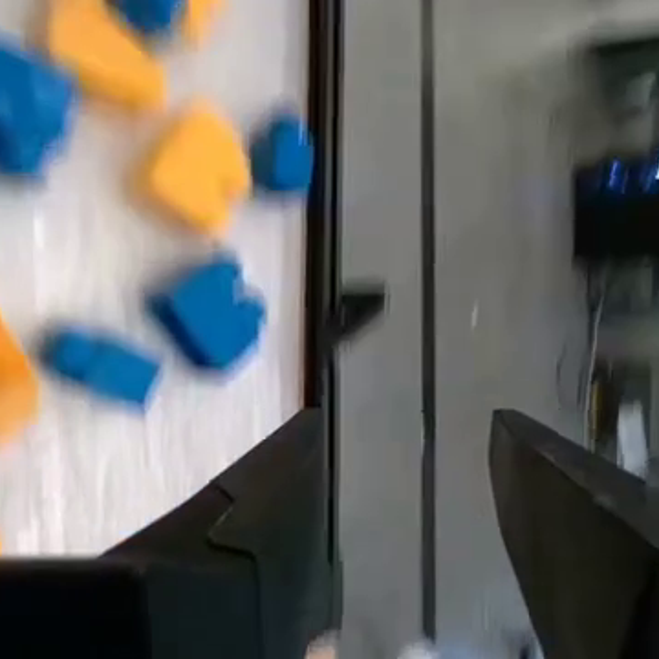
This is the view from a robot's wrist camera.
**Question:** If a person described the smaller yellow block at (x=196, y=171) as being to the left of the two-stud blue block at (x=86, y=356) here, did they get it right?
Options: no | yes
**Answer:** no

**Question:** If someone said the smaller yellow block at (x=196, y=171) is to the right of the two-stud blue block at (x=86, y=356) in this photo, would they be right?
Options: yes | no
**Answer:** yes

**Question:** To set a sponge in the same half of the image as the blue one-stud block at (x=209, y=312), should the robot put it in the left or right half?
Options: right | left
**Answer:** left

